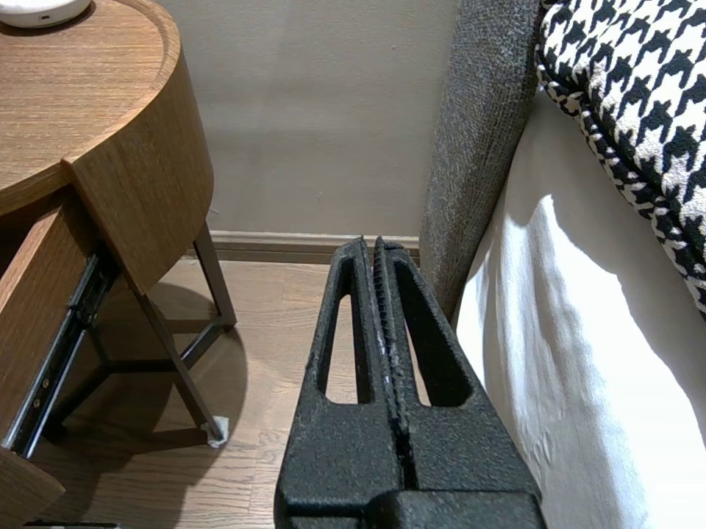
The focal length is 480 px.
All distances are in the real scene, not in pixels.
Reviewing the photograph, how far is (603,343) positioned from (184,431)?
32.67 inches

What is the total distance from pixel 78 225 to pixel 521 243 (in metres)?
0.371

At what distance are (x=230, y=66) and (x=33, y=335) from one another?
0.604m

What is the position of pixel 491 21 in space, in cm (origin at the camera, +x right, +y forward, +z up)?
(11.9, 41.3, 21.0)

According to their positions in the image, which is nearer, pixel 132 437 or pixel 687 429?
pixel 687 429

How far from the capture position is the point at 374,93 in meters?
0.801

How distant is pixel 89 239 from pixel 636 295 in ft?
1.262

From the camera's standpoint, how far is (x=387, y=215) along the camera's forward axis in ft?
3.436

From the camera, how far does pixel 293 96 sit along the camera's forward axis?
0.804m

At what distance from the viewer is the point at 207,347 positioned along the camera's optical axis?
97.7 centimetres

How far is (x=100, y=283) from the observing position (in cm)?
37.6

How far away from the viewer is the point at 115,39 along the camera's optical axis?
442 mm

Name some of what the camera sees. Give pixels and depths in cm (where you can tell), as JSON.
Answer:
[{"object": "floor", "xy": [284, 411]}, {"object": "bed", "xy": [578, 367], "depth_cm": 31.2}]

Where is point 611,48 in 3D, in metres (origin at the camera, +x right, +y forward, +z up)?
(0.154, 0.290, 0.130)

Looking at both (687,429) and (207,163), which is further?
(207,163)

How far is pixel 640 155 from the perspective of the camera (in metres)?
0.261

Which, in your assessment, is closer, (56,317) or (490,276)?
(56,317)

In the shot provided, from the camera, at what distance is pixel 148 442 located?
2.883 ft
